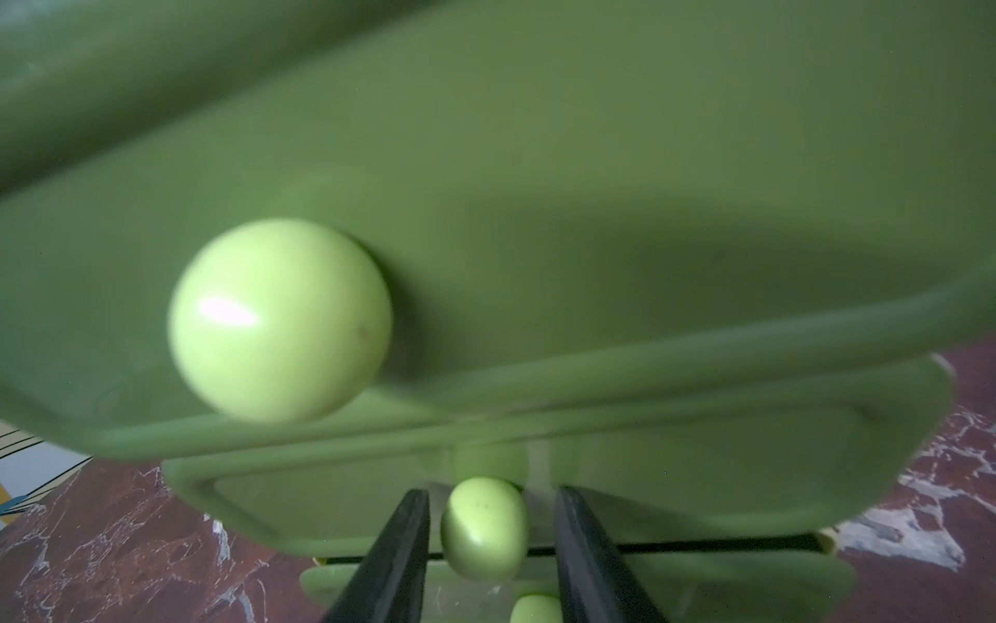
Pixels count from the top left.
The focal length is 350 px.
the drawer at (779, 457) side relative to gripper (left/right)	right
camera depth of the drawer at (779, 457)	7 cm
